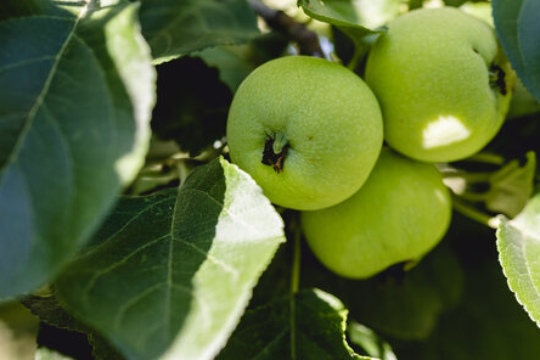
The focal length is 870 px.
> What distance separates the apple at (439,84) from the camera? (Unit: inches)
12.1 inches
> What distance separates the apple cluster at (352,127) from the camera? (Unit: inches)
11.5 inches
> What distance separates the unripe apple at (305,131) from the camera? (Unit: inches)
11.4 inches
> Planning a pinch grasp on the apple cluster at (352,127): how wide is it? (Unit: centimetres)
9.7 centimetres
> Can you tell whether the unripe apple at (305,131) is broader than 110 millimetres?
No
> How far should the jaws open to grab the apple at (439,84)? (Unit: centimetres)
5.5 centimetres
